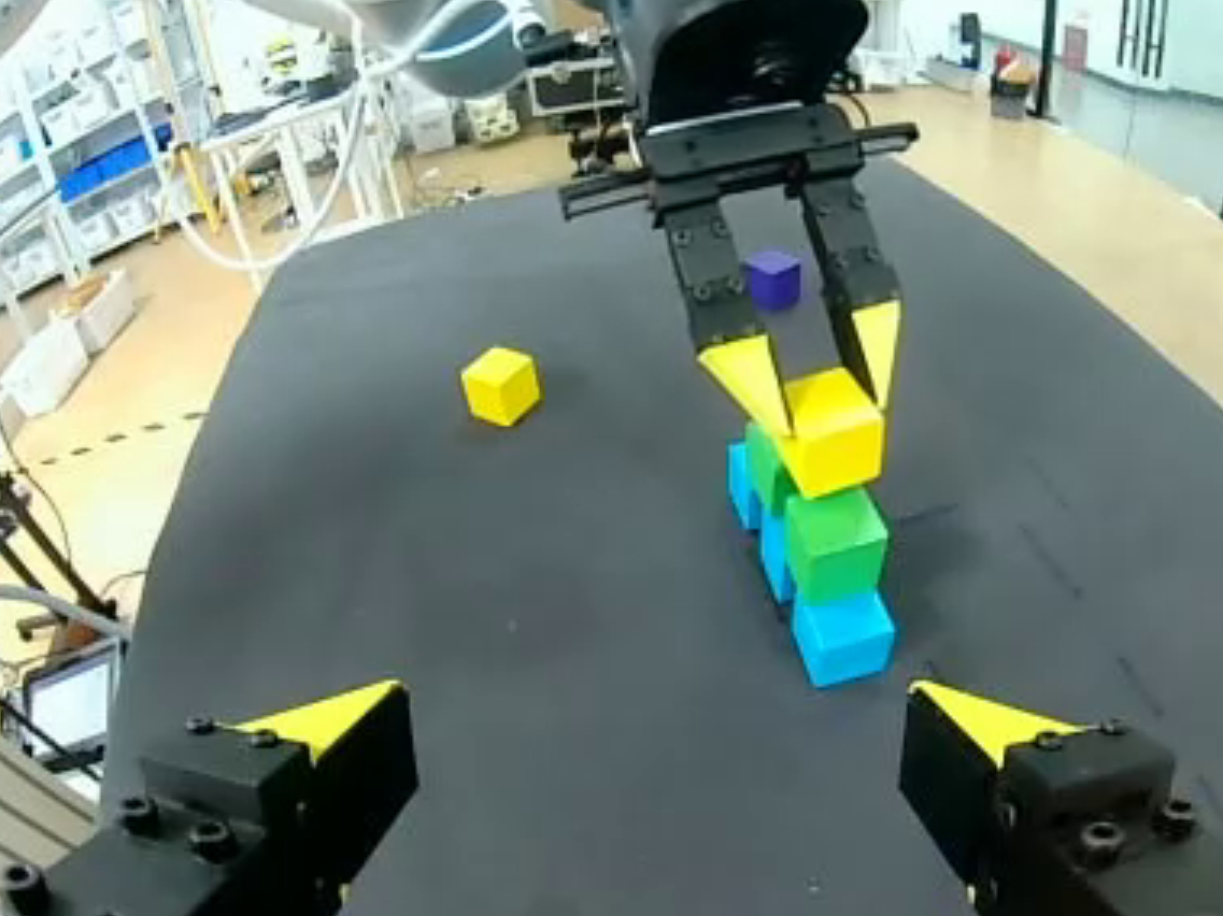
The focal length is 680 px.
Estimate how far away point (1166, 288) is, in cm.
193.2
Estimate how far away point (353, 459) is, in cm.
36.9
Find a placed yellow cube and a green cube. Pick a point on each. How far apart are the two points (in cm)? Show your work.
Placed yellow cube: at (830, 453), depth ≈ 22.5 cm
Green cube: at (837, 540), depth ≈ 22.8 cm
Offset across the image ≈ 3.0 cm
Depth offset = 22.8 - 22.5 = 0.3 cm
Straight-line distance = √(offset across the image² + depth offset²) = √(3.0² + 0.3²) = 3.0 cm
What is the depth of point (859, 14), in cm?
16.3
